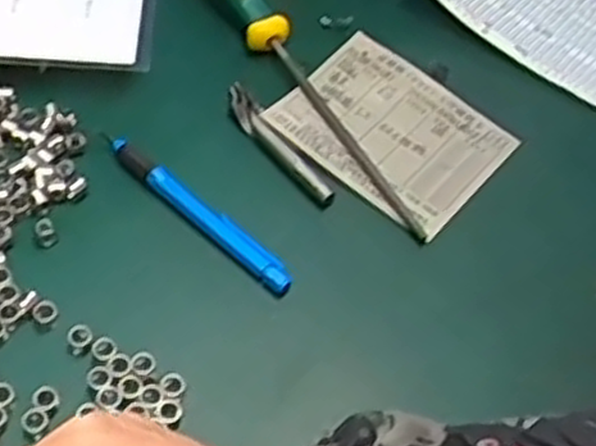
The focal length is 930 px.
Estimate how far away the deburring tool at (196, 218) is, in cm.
44.8
